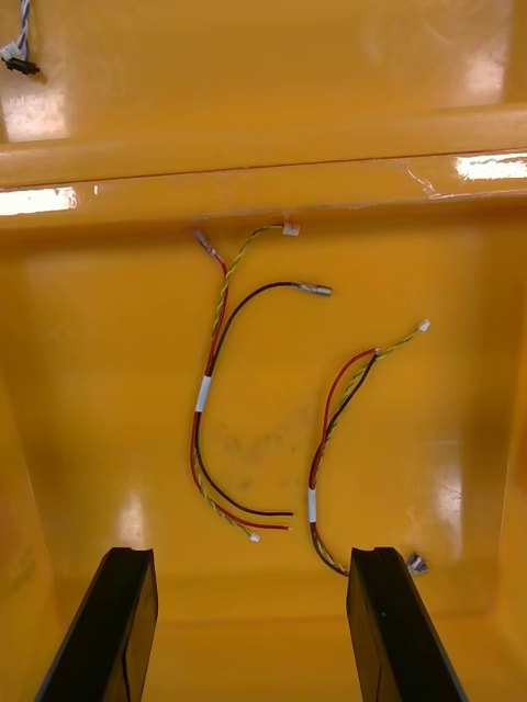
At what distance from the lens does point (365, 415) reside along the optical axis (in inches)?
10.13

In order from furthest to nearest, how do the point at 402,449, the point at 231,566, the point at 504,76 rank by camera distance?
1. the point at 231,566
2. the point at 402,449
3. the point at 504,76

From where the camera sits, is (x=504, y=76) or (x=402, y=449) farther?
(x=402, y=449)

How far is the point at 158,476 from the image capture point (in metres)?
0.27

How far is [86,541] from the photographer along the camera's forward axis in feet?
0.94

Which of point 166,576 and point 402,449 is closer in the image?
point 402,449

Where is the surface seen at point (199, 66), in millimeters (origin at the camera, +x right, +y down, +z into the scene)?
(-26, -137, 207)

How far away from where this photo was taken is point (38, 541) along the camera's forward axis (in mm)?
283

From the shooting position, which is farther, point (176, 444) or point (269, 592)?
point (269, 592)

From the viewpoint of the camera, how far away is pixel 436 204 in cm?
22.2

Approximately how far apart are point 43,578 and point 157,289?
0.21 m

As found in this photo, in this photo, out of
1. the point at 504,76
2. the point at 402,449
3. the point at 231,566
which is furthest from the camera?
the point at 231,566

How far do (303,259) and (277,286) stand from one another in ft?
0.07

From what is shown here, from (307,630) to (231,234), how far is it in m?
0.27

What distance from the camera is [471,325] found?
0.792 ft

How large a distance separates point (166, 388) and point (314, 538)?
136 mm

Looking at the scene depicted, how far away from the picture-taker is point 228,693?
262 mm

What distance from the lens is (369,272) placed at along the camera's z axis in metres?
0.23

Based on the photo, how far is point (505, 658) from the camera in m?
0.27

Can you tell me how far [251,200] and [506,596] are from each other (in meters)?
0.30

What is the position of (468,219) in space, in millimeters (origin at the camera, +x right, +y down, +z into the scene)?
(112, -69, 226)

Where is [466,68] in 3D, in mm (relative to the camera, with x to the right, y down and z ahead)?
(102, -136, 206)

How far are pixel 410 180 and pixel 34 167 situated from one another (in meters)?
0.14
